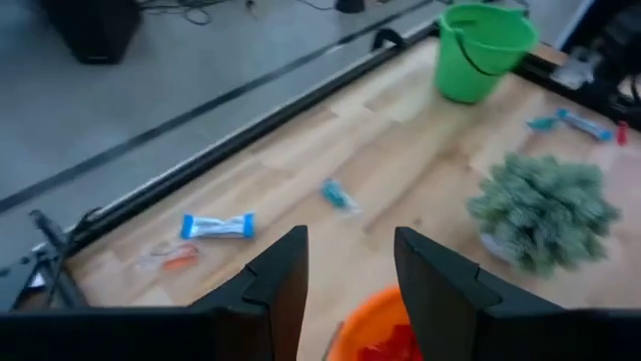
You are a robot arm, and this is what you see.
Prompt: How far do I shift left or right to line up with the orange bowl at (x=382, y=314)? I need it in metres. Count right as positive.
Response: 0.038

Prompt: Give the up/down error between the gripper's forward axis and the orange bowl, measured in the wrist camera view. I need it in metres. Use signs: + is up.
Response: -0.138

Prompt: How far forward, along the gripper's axis, is the orange bowl from the tips of the jaws? I need it in metres.
Response: 0.119

